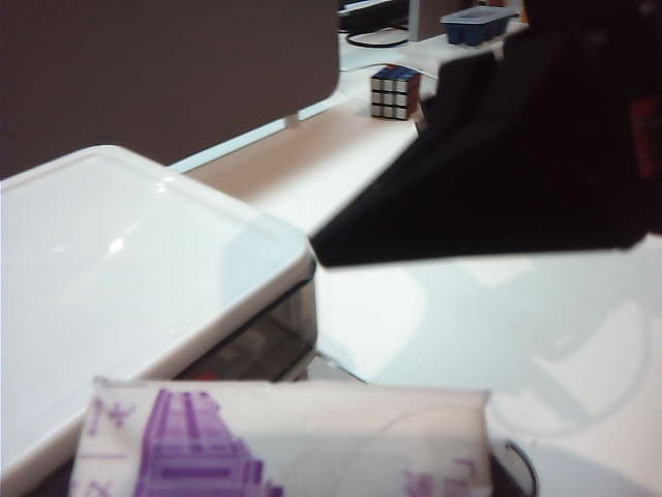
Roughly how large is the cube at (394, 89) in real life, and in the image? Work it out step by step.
Real span ≈ 7.8 cm
Edges: (392, 119), (396, 65)
Apparent span = √((396 - 392)² + (119 - 65)²) = 54 px
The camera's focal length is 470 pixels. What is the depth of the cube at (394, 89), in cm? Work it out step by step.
Distance = focal length × real span / apparent span = 470 × 7.8 / 54 = 67.9 cm
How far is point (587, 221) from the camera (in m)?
0.131
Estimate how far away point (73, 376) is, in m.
0.136
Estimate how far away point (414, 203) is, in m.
0.134
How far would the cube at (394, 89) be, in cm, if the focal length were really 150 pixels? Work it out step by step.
Distance = focal length × real span / apparent span = 150 × 7.8 / 54 = 21.7 cm
